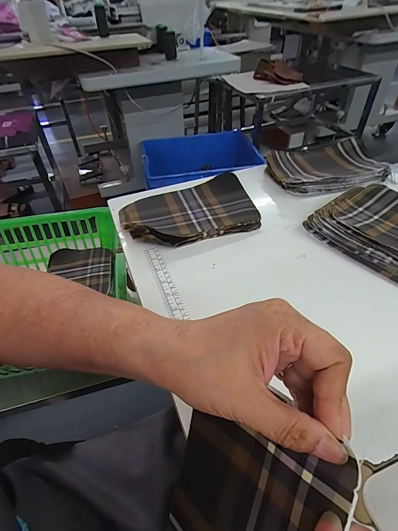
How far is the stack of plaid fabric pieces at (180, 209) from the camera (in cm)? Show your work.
Opposite edges: (130, 235), (250, 198)
Physical size: about 20.6 cm
Apparent size = sqrt((250 - 130)^2 + (235 - 198)^2) = 126 px
Focal length: about 300 px
Depth = focal length * physical size / apparent size = 300 * 20.6 / 126 = 49.0 cm
